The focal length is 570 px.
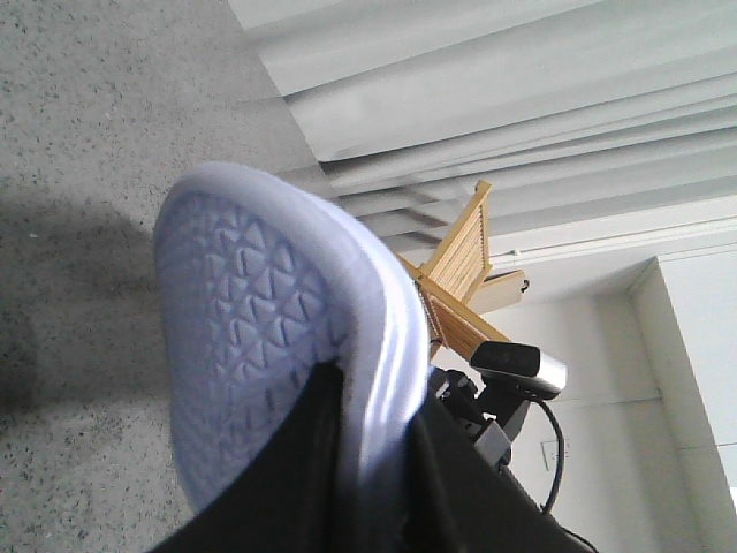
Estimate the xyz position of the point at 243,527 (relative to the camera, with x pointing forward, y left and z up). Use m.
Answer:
(0.064, 0.014, -0.031)

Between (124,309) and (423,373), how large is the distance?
0.288 metres

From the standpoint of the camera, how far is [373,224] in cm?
120.1

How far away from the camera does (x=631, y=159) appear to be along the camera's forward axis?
102.5 centimetres

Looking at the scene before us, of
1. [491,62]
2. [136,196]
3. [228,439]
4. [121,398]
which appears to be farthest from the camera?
[491,62]

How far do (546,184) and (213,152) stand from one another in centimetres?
76.0

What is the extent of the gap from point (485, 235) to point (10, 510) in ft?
3.342

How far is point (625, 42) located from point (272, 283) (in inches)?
30.58

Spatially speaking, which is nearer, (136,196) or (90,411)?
(90,411)

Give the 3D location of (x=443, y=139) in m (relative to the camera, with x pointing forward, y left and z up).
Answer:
(0.941, -0.124, 0.188)

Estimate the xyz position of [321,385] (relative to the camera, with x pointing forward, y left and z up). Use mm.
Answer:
(103, 9, -24)

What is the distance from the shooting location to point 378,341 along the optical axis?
96 millimetres

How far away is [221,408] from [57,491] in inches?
7.03

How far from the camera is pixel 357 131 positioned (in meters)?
0.867

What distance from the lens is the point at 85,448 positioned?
0.953 feet

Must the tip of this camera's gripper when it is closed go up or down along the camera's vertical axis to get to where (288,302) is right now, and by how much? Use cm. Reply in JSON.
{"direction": "up", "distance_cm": 2.2}

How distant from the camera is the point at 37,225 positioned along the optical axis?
280 millimetres

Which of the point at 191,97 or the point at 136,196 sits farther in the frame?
the point at 191,97

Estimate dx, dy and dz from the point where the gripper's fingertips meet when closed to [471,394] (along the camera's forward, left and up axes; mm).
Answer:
(293, -74, -69)

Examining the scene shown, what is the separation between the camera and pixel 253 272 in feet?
0.423

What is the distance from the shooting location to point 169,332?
0.171 meters

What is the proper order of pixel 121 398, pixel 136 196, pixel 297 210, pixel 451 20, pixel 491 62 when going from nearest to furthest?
pixel 297 210 → pixel 121 398 → pixel 136 196 → pixel 451 20 → pixel 491 62

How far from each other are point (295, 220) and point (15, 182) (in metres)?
0.216

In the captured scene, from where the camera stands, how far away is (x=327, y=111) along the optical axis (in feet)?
2.692

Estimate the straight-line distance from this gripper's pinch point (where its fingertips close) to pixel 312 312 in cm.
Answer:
2.4

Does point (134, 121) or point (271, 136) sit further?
point (271, 136)

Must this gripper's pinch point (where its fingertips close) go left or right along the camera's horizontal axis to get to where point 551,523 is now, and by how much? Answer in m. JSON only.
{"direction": "right", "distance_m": 0.022}
